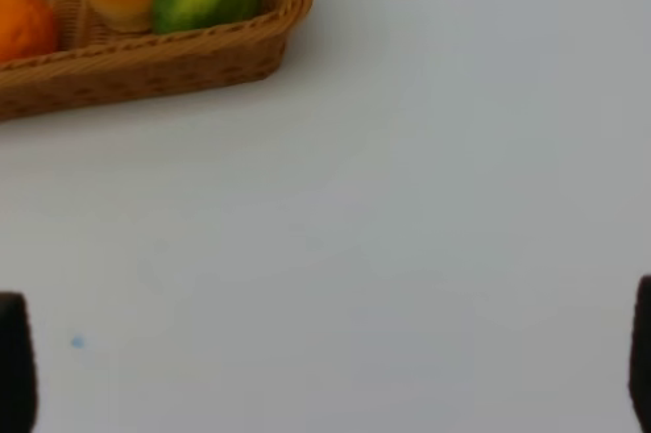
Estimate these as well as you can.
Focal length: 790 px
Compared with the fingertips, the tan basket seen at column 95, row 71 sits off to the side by 12.9 cm to the left.
